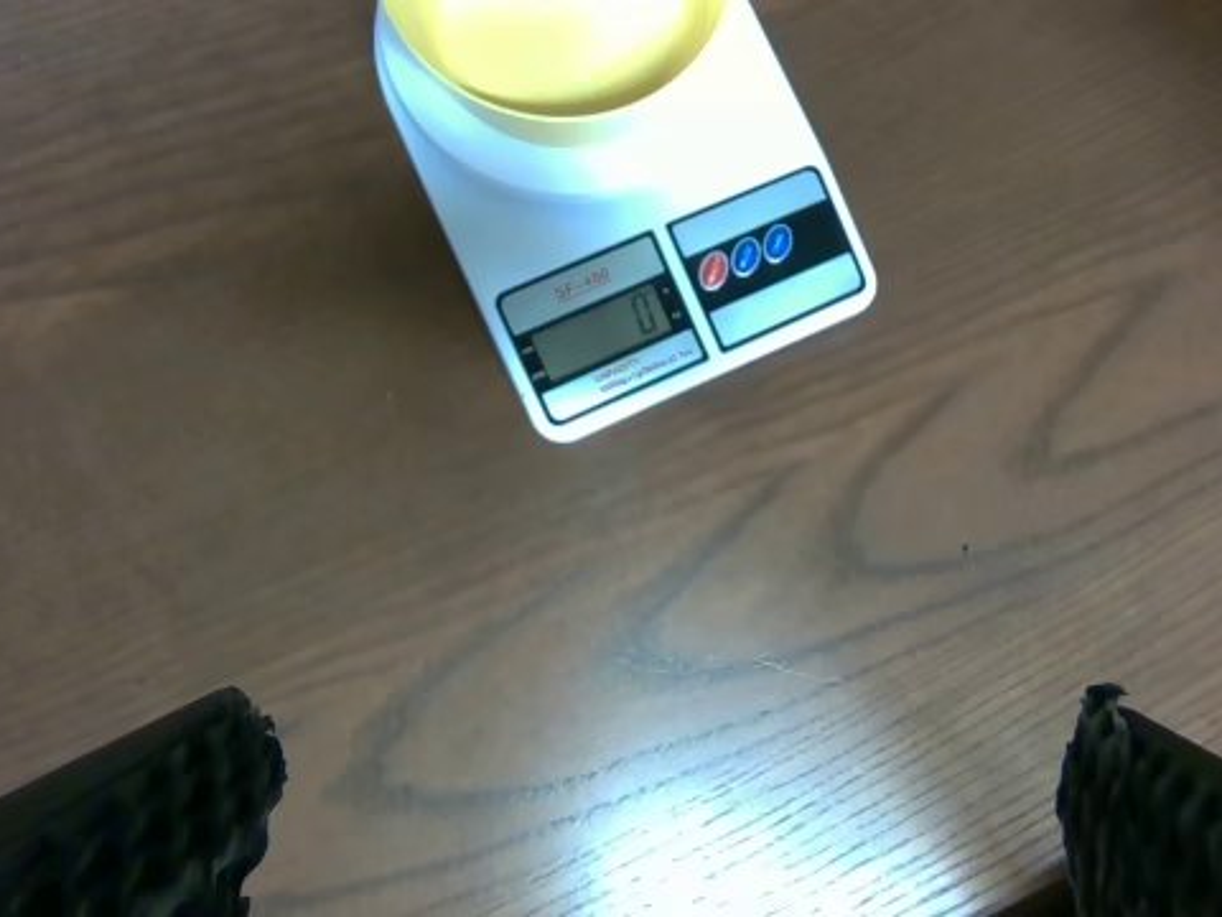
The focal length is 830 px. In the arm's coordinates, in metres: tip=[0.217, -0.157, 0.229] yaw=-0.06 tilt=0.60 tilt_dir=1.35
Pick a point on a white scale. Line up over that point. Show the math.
White scale: at (658, 245)
Going straight down, the gripper lands at: (609, 626)
Offset right in the picture ≈ 0.015 m
Offset up in the picture ≈ 0.148 m
Picture right, in the arm's axes = (cos(yaw), sin(yaw)) = (cos(-0.06), sin(-0.06)) = (0.998, -0.060)
Picture up, in the arm's axes = (-sin(yaw), cos(yaw)) = (0.060, 0.998)
Move = offset right × picture right + offset up × picture up = 0.015 × (0.998, -0.060) + 0.148 × (0.060, 0.998) = (0.024, 0.147) m
Target = tip + move = (0.217, -0.157) + (0.024, 0.147) = (0.241, -0.010) m
Distance to move = √(0.024² + 0.147²) = 0.149 m
Lined up already (within 0.02 m)? 0.149 ≥ 0.02, so no
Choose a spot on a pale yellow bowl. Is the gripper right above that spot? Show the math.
Pale yellow bowl: at (551, 64)
Going straight down, the gripper lands at: (609, 626)
Offset right in the picture ≈ -0.028 m
Offset up in the picture ≈ 0.209 m
Picture right, in the arm's axes = (cos(yaw), sin(yaw)) = (cos(-0.06), sin(-0.06)) = (0.998, -0.060)
Picture up, in the arm's axes = (-sin(yaw), cos(yaw)) = (0.060, 0.998)
Move = offset right × picture right + offset up × picture up = -0.028 × (0.998, -0.060) + 0.209 × (0.060, 0.998) = (-0.015, 0.210) m
Target = tip + move = (0.217, -0.157) + (-0.015, 0.210) = (0.202, 0.053) m
Distance to move = √((-0.015)² + 0.210²) = 0.211 m
Lined up (within 0.02 m)? 0.211 ≥ 0.02, so no
